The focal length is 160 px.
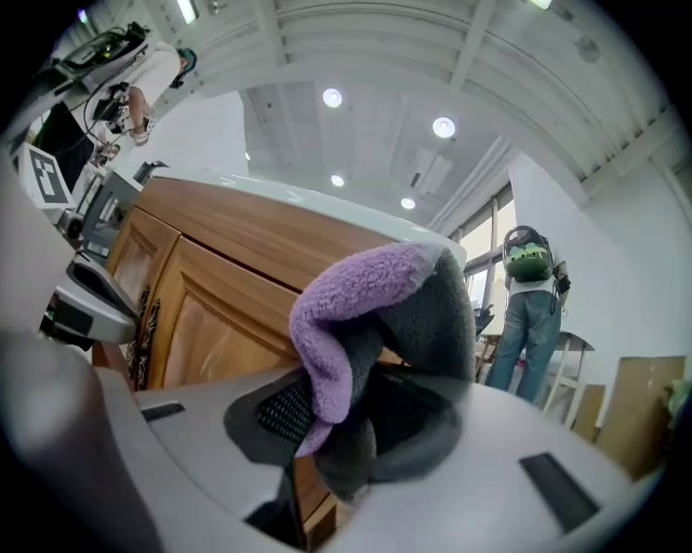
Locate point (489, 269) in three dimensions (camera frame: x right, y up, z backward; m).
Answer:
(2.862, 0.229, -2.640)

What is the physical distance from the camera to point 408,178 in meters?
4.273

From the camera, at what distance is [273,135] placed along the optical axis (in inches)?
154.06

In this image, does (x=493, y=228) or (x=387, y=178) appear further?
(x=387, y=178)

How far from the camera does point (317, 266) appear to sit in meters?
0.131

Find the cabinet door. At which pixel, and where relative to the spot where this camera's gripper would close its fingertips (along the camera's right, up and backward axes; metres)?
(207, 325), offset (-0.126, 0.010, -0.020)

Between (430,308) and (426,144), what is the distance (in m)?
5.048

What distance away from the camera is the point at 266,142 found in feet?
13.508

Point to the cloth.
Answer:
(373, 314)

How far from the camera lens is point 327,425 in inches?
2.85

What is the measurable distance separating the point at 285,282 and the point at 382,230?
9.3cm

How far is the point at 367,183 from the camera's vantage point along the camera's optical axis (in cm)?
505.2

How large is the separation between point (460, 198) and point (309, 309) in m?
5.371

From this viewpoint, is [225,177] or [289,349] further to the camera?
[225,177]

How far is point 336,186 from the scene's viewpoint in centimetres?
556.8

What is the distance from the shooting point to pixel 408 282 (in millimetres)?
50

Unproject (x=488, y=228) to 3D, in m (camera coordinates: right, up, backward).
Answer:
(3.358, 1.239, -3.036)

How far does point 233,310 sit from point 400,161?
5.341 metres

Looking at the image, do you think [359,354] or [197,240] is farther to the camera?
[197,240]
